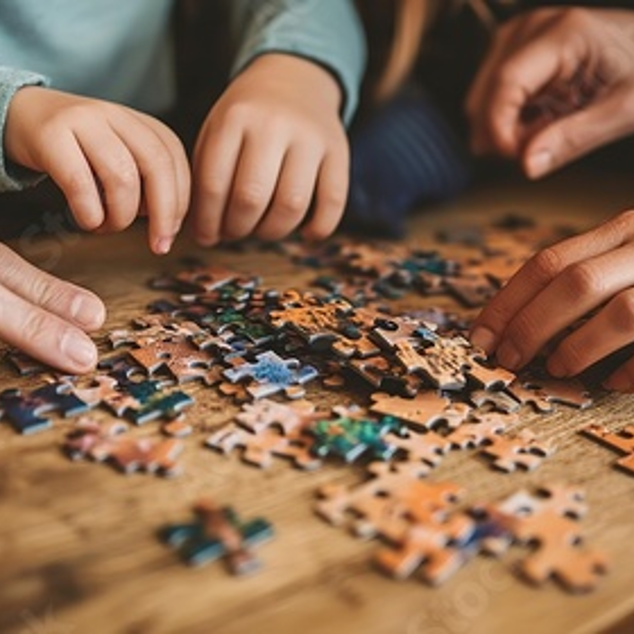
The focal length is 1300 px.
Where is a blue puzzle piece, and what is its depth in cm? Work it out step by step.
Position in the image: (218, 537)
Edge pixels: (159, 530), (268, 540)
Size in pixels = sqrt((268 - 159)^2 + (540 - 530)^2) = 109 px
Physical size ≈ 4.0 cm
Depth = focal length * physical size / size in pixels = 1300 * 4.0 / 109 = 47.7 cm
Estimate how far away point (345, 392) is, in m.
0.578
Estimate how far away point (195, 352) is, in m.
0.594
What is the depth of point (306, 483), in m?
0.514
